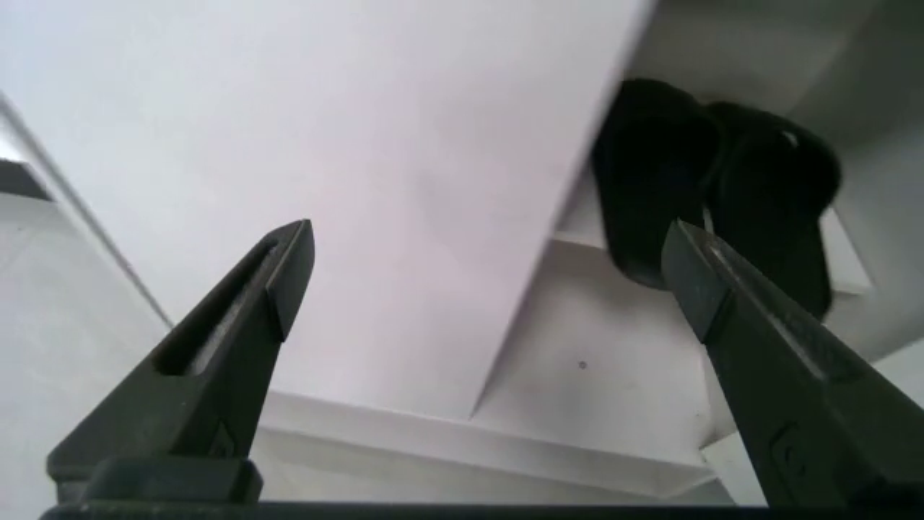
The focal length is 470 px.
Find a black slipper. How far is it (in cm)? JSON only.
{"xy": [656, 153], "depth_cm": 38.6}
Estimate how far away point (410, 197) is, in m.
0.217
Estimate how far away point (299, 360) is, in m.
0.340
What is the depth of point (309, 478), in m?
0.580
